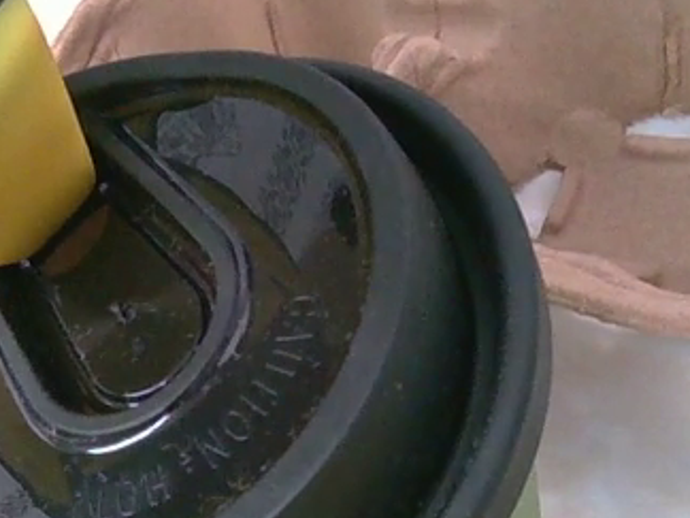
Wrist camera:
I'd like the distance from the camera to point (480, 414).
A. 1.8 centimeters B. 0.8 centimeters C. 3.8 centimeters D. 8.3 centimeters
D. 8.3 centimeters
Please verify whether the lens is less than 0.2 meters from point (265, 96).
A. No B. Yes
B. Yes
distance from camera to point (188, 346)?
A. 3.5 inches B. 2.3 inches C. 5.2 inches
A. 3.5 inches
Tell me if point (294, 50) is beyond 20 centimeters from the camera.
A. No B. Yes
B. Yes
